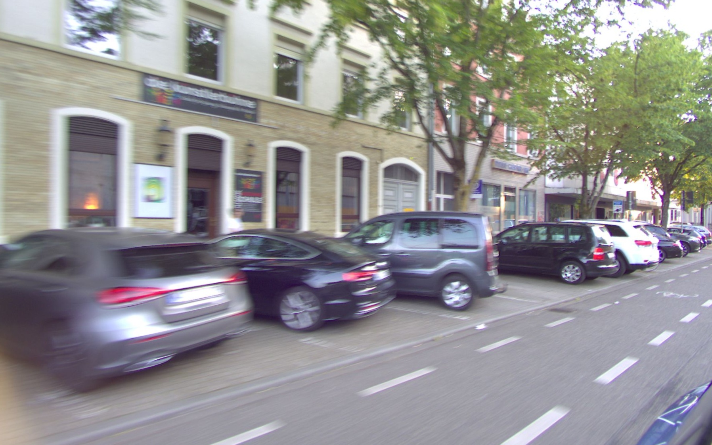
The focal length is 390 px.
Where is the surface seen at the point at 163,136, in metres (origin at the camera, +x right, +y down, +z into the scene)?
(-4.44, -1.91, 9.07)

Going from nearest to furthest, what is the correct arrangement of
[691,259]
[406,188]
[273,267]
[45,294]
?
[45,294], [273,267], [406,188], [691,259]

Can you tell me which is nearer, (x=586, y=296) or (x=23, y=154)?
(x=23, y=154)

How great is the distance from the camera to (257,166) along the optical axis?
36.3ft

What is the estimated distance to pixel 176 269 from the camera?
3.86 metres

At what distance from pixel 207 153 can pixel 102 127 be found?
7.79 ft

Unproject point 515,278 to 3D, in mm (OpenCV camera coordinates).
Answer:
(4491, 1519, 11086)

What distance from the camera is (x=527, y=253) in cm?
1164

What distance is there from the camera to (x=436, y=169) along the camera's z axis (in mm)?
16267

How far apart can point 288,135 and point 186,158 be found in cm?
305

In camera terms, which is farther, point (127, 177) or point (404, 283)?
point (127, 177)

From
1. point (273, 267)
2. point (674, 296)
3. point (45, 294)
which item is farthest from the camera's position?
point (674, 296)

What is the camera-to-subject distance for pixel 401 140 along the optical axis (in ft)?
49.0

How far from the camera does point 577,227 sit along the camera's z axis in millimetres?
10817

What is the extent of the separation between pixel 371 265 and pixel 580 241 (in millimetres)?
7738

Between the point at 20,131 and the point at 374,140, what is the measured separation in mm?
9698

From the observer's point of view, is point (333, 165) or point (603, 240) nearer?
point (603, 240)

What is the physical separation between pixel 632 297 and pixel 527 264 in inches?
125

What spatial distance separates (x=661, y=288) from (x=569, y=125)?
319 inches

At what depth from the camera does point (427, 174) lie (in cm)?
1594

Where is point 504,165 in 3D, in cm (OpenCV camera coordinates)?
(734, -273, 1953)

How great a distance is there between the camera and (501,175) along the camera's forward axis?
19642mm

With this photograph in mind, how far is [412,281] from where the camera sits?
749cm
